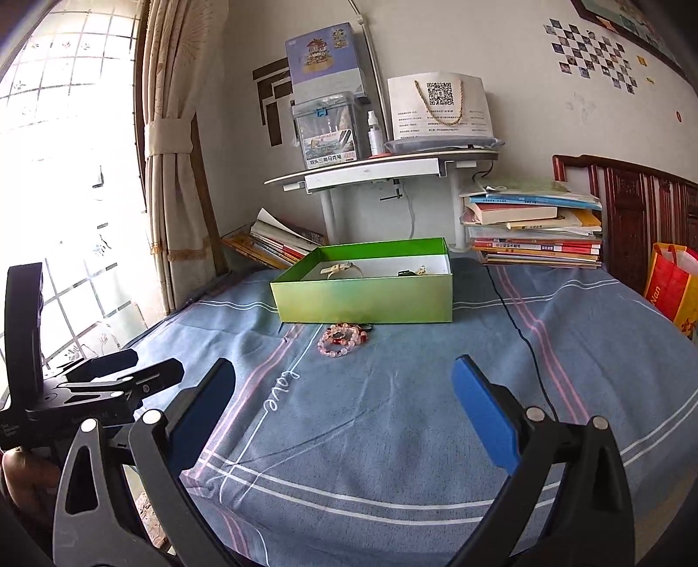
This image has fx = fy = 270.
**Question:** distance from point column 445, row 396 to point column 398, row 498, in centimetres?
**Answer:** 11.7 cm

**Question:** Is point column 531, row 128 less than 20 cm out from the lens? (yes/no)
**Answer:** No

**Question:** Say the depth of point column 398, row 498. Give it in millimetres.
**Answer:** 148 mm

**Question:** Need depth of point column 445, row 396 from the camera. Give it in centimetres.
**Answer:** 23.7 cm

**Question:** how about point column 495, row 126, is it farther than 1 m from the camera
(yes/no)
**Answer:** No

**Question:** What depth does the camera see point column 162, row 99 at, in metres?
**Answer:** 0.406 m

